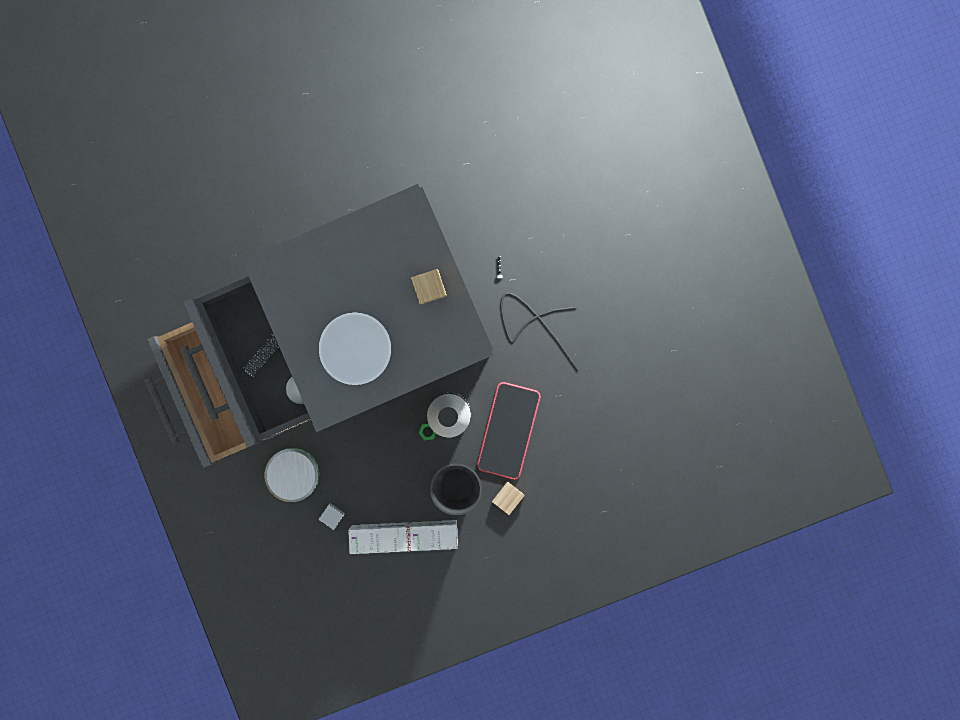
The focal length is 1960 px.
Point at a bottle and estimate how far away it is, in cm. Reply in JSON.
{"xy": [449, 415], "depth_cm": 294.6}
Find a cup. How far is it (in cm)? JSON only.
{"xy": [456, 489], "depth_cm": 314.6}
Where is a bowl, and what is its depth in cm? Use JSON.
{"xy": [354, 348], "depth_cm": 255.0}
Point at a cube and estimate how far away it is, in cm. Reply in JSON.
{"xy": [428, 286], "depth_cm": 251.7}
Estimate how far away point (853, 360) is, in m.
4.02
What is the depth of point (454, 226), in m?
3.15
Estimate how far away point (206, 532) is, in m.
3.15
